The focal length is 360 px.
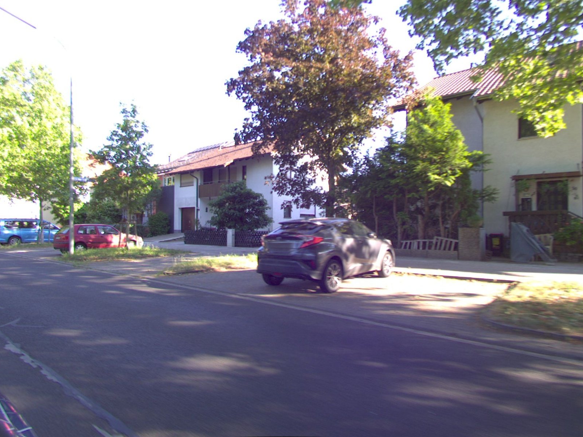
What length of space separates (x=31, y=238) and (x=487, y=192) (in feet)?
86.1

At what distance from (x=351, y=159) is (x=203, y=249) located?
8.99m

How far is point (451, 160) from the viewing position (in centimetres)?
1273

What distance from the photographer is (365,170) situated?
51.2 ft

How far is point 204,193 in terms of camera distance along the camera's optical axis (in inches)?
1123

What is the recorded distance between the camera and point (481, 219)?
41.9 feet

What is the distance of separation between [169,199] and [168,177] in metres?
5.57

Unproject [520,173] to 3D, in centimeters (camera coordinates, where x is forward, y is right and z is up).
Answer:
(1472, 915, 174)

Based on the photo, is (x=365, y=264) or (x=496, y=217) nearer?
(x=365, y=264)

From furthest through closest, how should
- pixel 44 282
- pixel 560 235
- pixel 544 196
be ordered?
pixel 544 196 > pixel 560 235 > pixel 44 282

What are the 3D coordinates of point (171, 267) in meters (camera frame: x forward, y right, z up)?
(12.15, -4.06, -1.59)

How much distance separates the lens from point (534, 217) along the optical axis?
13.5m

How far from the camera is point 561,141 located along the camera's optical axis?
45.7 ft

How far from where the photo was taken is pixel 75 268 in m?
12.4

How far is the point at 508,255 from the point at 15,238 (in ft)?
89.1

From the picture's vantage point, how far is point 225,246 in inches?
836

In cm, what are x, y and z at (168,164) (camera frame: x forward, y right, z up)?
(4195, -1437, 615)

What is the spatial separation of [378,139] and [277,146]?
6749 millimetres

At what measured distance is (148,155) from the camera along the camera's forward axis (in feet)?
55.3

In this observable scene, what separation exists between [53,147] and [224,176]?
38.5ft

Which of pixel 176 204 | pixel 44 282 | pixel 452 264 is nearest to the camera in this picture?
pixel 44 282

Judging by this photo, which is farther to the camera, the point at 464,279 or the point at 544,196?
the point at 544,196

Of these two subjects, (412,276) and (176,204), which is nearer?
(412,276)
